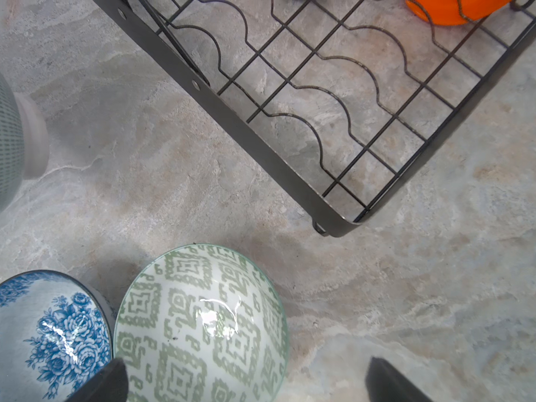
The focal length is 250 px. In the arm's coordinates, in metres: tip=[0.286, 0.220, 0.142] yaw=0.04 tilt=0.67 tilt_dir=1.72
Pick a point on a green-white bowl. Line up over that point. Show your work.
Green-white bowl: at (194, 334)
Where the gripper would land: (257, 324)
Error right in the picture ≈ -0.051 m
Error up in the picture ≈ -0.009 m
Picture right, in the arm's axes = (cos(yaw), sin(yaw)) = (cos(0.04), sin(0.04)) = (0.999, 0.040)
Picture up, in the arm's axes = (-sin(yaw), cos(yaw)) = (-0.040, 0.999)
Move = error right · picture right + error up · picture up = -0.051 · (0.999, 0.040) + (-0.009) · (-0.040, 0.999) = (-0.051, -0.011) m
Goal = tip + move = (0.286, 0.220) + (-0.051, -0.011) = (0.235, 0.209) m
Distance to move = √((-0.051)² + (-0.011)²) = 0.052 m
Lined up to begin with (within 0.02 m)? 0.052 ≥ 0.02, so no
